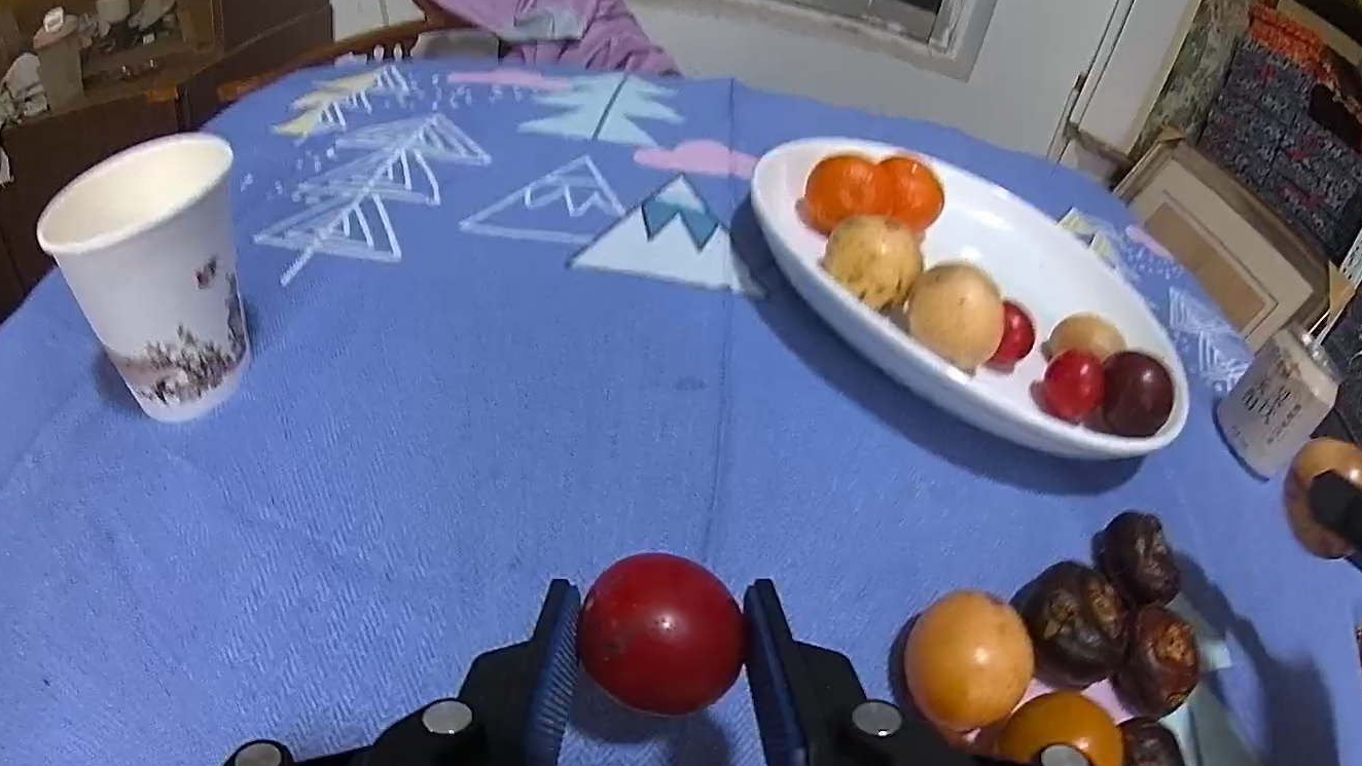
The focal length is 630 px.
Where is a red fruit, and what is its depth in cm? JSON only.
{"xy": [661, 633], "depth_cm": 10.5}
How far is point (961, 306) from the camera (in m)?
0.227
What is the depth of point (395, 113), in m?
0.361
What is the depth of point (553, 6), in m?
0.808
